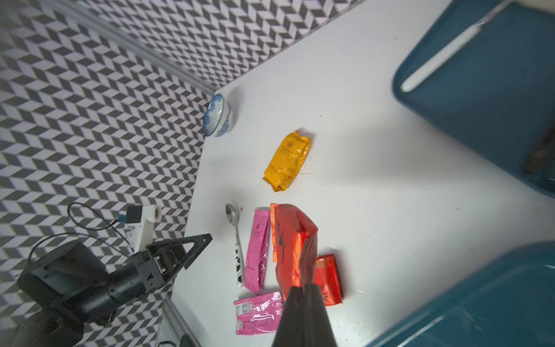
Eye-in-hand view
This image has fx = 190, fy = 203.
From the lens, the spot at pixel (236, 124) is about 52.8 centimetres away.
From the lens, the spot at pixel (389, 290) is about 21.9 centimetres away.
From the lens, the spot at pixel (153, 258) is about 30.8 centimetres away.
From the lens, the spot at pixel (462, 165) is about 19.6 centimetres away.
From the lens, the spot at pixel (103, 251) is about 55.5 centimetres away.
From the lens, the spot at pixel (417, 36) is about 24.8 centimetres away.
